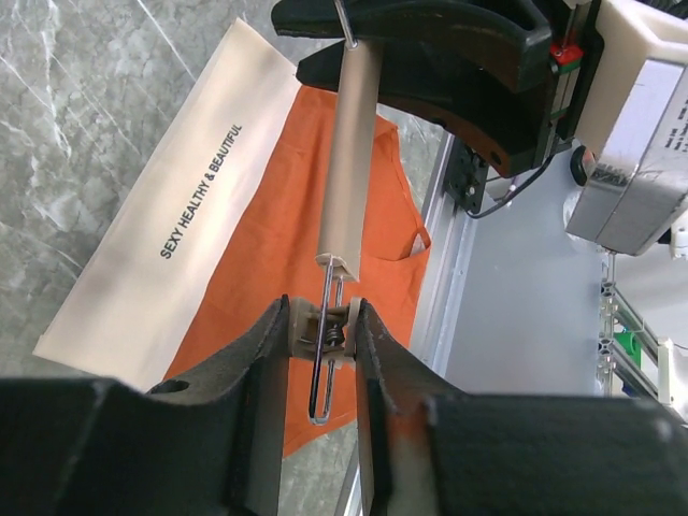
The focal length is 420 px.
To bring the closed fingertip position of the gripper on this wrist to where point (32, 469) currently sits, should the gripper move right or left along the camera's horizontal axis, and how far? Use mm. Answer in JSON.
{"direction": "left", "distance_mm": 16}

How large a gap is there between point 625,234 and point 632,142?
0.030 metres

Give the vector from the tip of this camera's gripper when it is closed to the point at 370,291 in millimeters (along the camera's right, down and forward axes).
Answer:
(33, 12, 256)

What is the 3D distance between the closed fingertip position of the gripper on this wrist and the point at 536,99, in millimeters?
108

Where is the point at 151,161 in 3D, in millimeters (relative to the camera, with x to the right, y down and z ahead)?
(-135, -70, 295)

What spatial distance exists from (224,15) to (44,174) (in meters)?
0.200

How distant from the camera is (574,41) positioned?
0.424ft

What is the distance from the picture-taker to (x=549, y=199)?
71.8 centimetres

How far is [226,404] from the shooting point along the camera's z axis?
0.209 ft

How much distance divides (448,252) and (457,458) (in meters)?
0.488

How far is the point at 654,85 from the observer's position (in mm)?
105

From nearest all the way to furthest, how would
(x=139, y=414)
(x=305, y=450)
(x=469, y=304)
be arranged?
(x=139, y=414) < (x=305, y=450) < (x=469, y=304)

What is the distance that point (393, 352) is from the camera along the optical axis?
97mm

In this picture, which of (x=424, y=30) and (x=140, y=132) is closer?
(x=424, y=30)

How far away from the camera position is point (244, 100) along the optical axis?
13.76 inches

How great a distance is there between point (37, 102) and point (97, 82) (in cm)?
4.0

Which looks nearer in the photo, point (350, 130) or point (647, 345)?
point (350, 130)

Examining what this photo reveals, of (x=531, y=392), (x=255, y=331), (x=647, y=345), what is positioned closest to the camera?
(x=255, y=331)

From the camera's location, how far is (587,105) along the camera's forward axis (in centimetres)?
14.6

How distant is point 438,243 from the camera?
0.493 meters

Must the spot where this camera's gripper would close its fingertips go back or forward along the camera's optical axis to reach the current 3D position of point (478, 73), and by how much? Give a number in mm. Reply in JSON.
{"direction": "forward", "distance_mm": 32}

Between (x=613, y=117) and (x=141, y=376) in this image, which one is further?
(x=141, y=376)

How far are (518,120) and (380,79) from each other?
0.065 m

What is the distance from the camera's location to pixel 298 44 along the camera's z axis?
400mm

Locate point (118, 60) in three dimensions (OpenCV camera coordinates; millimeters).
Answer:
(-156, -140, 290)

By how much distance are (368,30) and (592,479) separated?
17.2cm

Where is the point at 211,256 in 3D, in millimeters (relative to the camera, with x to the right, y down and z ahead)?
(-97, -3, 312)
